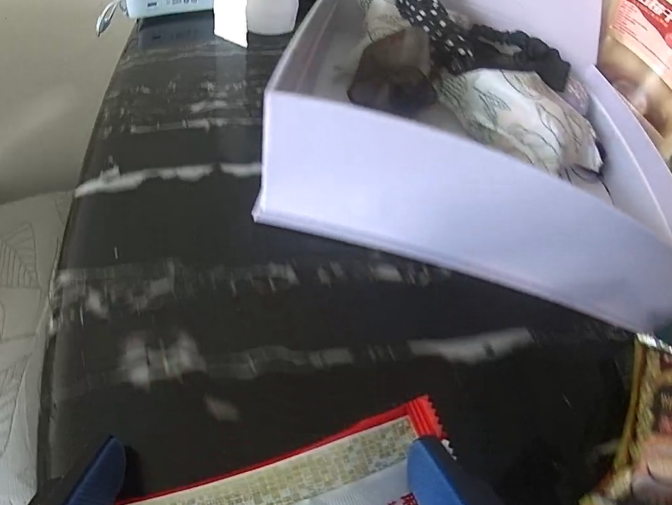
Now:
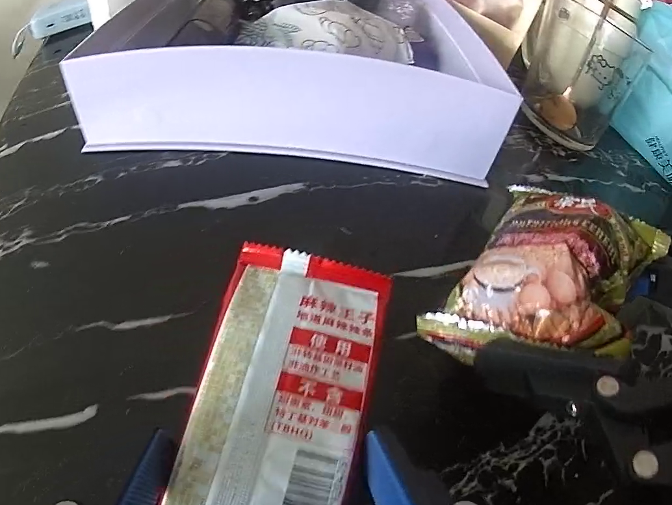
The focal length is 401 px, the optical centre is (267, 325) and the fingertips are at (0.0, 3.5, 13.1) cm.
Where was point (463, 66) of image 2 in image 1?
[650, 206]
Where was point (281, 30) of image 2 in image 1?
[482, 99]
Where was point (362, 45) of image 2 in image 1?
[569, 148]
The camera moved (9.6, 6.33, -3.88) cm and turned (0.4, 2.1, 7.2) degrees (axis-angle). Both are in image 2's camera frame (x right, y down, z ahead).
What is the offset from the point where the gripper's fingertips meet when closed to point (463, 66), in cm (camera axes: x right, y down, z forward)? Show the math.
Match in image 1: (650, 206)
Lens distortion: too large to triangulate
Depth by eye ≈ 21.1 cm
Right of the camera ≈ 13.7 cm
Down from the camera ≈ -18.1 cm
From the fingertips = (right, down, depth) − fingertips = (13.7, -18.1, 21.1) − (0.0, 3.5, 13.1) = (13.7, -21.6, 8.0) cm
Between the fingers? no
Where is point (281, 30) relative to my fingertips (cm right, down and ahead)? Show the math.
Match in image 1: (482, 99)
Lens distortion: too large to triangulate
Depth by eye ≈ 23.2 cm
Right of the camera ≈ 1.0 cm
Down from the camera ≈ -21.3 cm
From the fingertips = (right, down, depth) − fingertips = (1.0, -21.3, 23.2) − (0.0, 3.5, 13.1) = (1.0, -24.8, 10.1) cm
Between the fingers? no
